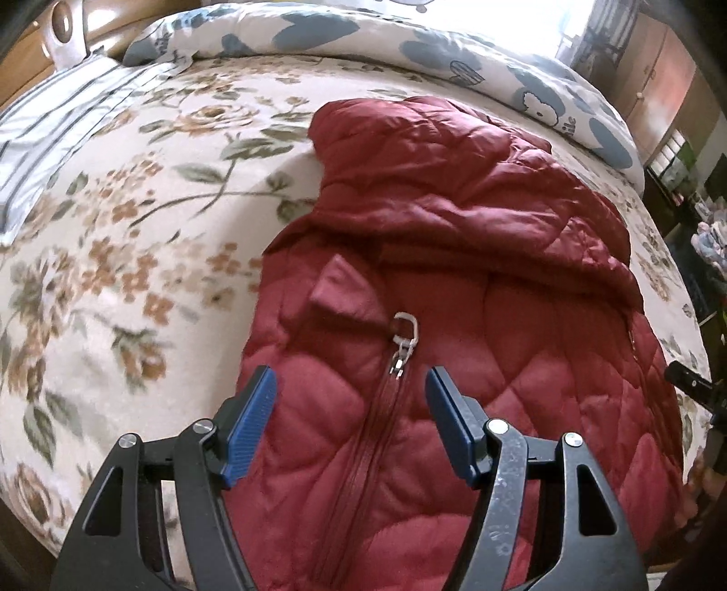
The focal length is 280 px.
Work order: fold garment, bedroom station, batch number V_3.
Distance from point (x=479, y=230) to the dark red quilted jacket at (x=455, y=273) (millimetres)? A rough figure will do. 35 millimetres
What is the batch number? V_3
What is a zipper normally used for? It is used to fasten and unfasten an opening, such as a pocket or the front of a garment.
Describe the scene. A dark red quilted garment lies folded on a bed with a floral cover. Two gripper fingers with blue-grey pads reach in from the bottom edge. A striped cloth is at the left, and a white fabric item with blue shapes lies along the far edge of the bed.
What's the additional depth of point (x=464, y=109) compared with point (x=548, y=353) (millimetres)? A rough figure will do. 152 millimetres
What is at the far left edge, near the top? A striped white and dark cloth item
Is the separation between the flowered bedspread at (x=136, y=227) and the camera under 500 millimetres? yes
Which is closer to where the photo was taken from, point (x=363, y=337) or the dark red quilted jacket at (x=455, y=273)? point (x=363, y=337)
